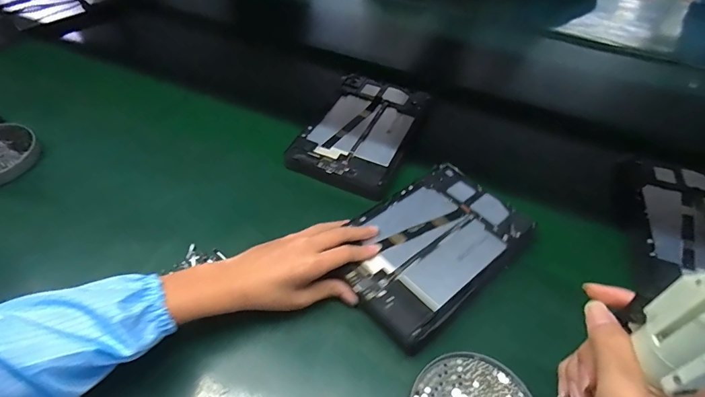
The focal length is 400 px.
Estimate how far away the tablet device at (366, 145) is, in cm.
62.3
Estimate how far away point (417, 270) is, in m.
0.46
